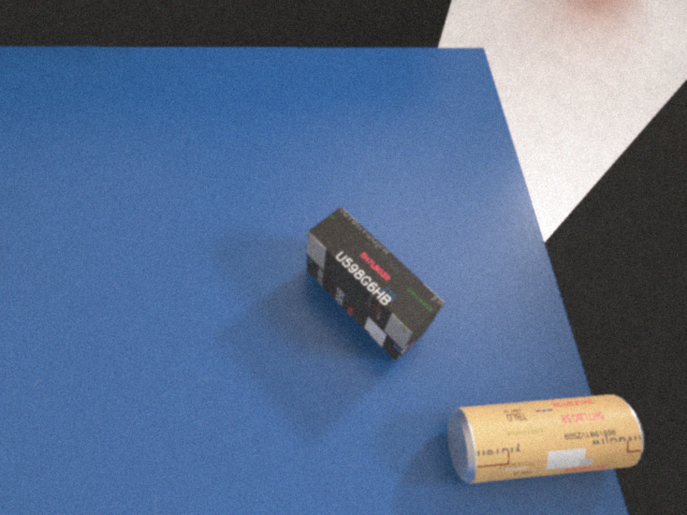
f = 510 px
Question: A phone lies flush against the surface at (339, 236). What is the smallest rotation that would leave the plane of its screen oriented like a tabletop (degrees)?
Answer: Approximately 0°.

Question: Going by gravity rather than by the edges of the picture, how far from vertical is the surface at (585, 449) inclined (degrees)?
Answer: Approximately 60°.

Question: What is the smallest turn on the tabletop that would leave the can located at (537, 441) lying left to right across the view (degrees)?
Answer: Approximately 6°.

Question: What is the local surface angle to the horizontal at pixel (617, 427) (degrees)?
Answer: Approximately 2°.

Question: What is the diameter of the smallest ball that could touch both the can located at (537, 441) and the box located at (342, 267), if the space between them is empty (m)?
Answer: Approximately 0.059 metres.

